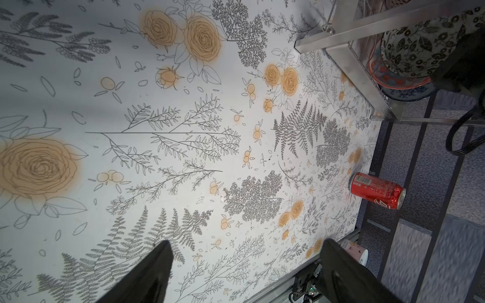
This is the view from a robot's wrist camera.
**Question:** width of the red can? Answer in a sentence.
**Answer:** Width-wise, the red can comes in at 6.3 centimetres.

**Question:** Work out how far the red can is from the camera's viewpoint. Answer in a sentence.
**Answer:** In camera coordinates, the red can has a depth of 44.7 centimetres.

